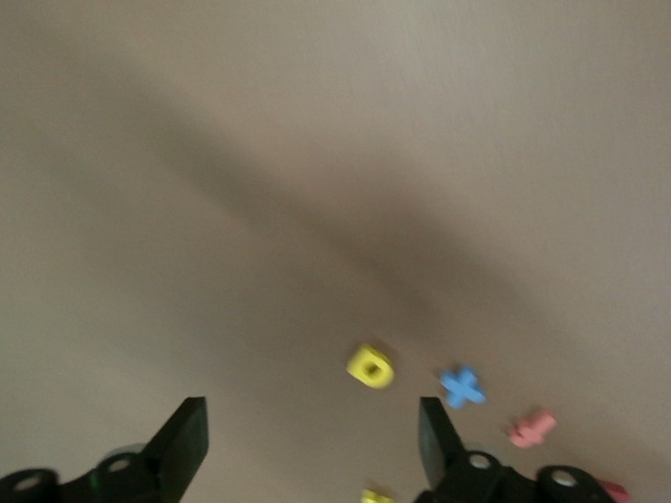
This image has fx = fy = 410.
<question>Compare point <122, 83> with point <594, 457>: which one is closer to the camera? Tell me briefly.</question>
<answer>Of point <122, 83> and point <594, 457>, the shallower in depth is point <122, 83>.</answer>
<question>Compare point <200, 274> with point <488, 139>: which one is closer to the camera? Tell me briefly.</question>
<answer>Of point <200, 274> and point <488, 139>, the shallower in depth is point <488, 139>.</answer>
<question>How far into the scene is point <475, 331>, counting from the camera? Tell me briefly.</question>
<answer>The depth of point <475, 331> is 10.3 in.</answer>
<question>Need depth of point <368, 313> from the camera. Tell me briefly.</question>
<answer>Looking through the camera, point <368, 313> is about 10.6 in away.</answer>
